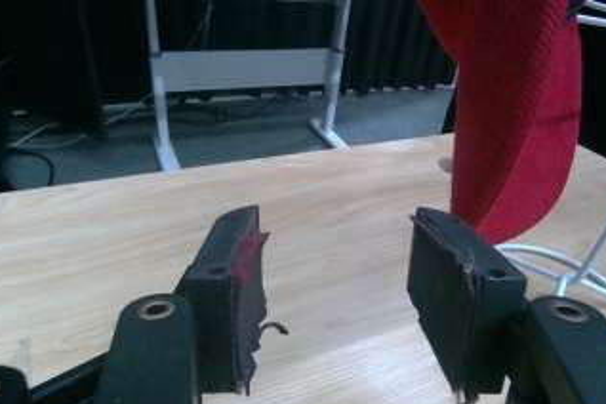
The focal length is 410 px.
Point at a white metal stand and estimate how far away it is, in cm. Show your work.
Position in the image: (185, 71)
Edge pixels: (153, 85), (338, 85)
Size in the image = 338 - 153 = 185 px
Real size ≈ 74.3 cm
Distance = focal length · real size / size in the image = 410 · 74.3 / 185 = 164.7 cm
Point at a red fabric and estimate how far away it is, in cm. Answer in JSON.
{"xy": [511, 40], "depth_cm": 10.6}
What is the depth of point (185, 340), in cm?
6.3
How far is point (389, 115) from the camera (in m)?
2.241
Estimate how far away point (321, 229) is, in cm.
38.2
